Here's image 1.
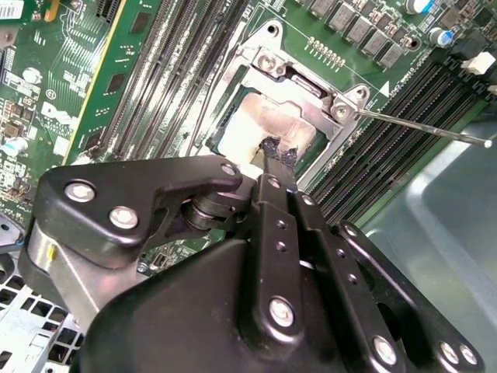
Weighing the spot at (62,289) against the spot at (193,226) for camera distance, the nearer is the spot at (62,289).
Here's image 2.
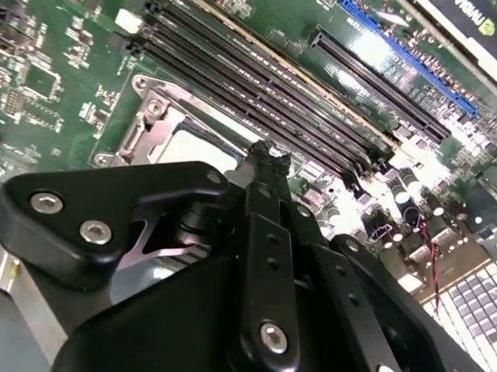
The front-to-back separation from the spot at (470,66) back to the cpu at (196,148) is 8.6 centimetres.
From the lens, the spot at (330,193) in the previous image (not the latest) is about 19.1 centimetres away.
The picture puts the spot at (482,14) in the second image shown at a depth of 9.7 centimetres.
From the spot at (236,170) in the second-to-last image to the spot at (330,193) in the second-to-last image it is 9.3 centimetres.
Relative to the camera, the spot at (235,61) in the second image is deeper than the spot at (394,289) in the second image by 6.5 centimetres.
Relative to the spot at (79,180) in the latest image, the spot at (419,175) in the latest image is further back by 12.6 centimetres.
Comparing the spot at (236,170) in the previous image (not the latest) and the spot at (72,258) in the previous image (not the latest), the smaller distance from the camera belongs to the spot at (72,258) in the previous image (not the latest).
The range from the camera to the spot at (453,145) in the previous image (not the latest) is 17.5 centimetres.
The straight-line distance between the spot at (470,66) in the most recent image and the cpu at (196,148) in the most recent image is 12.8 centimetres.
